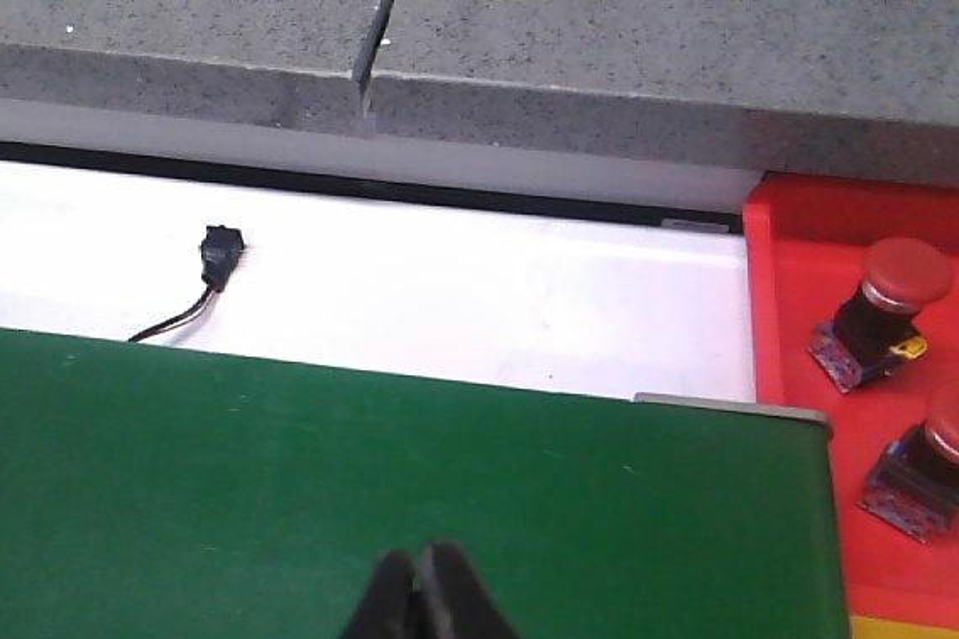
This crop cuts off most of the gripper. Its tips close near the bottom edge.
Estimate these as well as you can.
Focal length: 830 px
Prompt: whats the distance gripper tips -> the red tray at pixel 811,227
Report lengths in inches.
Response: around 17.1 inches

